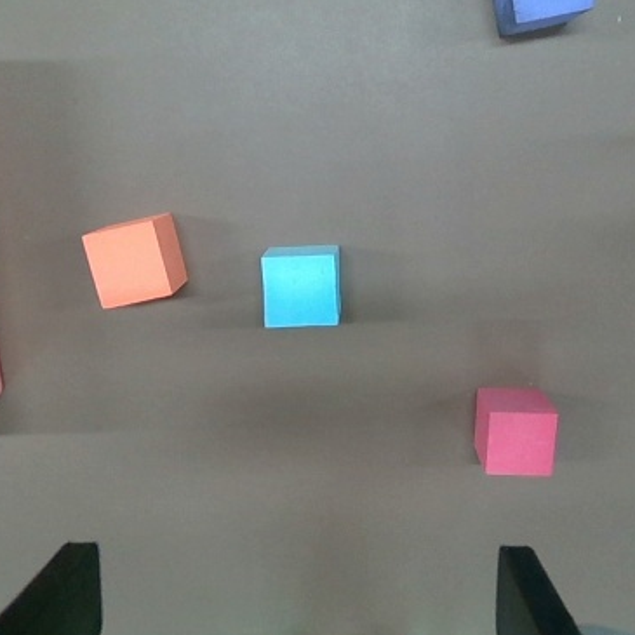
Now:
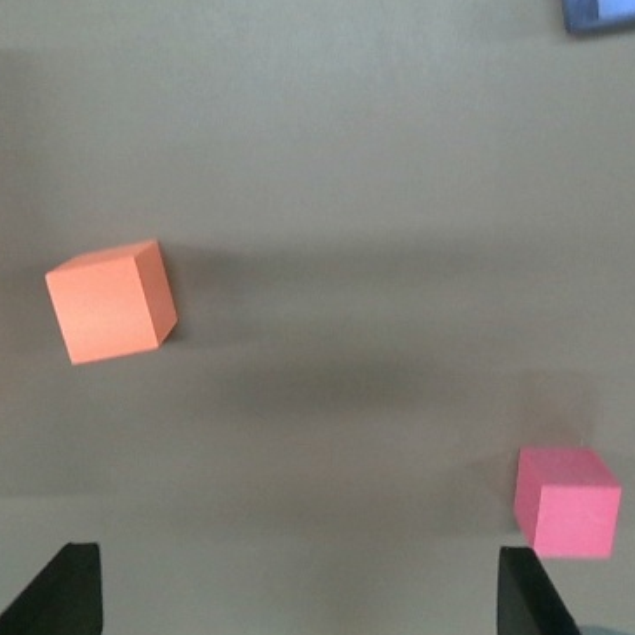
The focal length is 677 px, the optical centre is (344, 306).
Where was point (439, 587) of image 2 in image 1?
[412, 512]
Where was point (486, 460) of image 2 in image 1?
[448, 398]
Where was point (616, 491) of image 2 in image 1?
[554, 416]
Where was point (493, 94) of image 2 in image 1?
[441, 89]
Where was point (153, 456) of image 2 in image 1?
[169, 396]
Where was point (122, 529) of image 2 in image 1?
[142, 461]
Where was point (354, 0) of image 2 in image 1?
[327, 16]
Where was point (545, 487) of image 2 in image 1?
[492, 413]
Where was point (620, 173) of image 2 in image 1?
[550, 151]
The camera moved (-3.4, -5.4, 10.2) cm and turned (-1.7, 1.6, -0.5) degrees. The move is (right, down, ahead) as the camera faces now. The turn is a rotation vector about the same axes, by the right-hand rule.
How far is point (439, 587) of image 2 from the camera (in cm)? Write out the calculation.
Match in image 1: (412, 512)
Lens distortion: small
Corrected for the turn = (412, 512) rotated by (1.7, -1.6, 0.5) degrees = (391, 490)
Shift in y = 490 - 587 = -97 px
Pixels from centre = 490 - 306 = 184 px
Depth = (focal length * move down - pixels from centre * move ahead) / shift = (677 * (-5.4) - 184 * 10.2) / (-97) = (-3655.8 - 1876.8) / (-97) = -5532.6 / (-97) = 57.0 cm
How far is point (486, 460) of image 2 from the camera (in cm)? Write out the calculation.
Match in image 1: (448, 398)
Lens distortion: small
Corrected for the turn = (448, 398) rotated by (1.7, -1.6, 0.5) degrees = (428, 378)
Shift in y = 378 - 460 = -82 px
Pixels from centre = 378 - 306 = 72 px
Depth = (focal length * move down - pixels from centre * move ahead) / shift = (677 * (-5.4) - 72 * 10.2) / (-82) = (-3655.8 - 734.4) / (-82) = -4390.2 / (-82) = 53.5 cm
